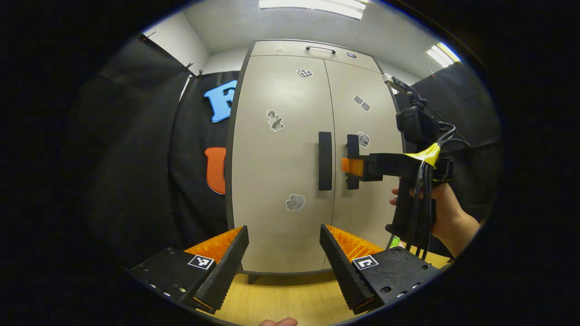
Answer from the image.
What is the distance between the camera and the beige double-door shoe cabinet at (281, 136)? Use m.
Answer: Roughly 0.333 m.
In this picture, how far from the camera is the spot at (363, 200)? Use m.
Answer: Roughly 0.341 m.
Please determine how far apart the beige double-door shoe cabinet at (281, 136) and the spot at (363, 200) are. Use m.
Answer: Roughly 0.284 m.
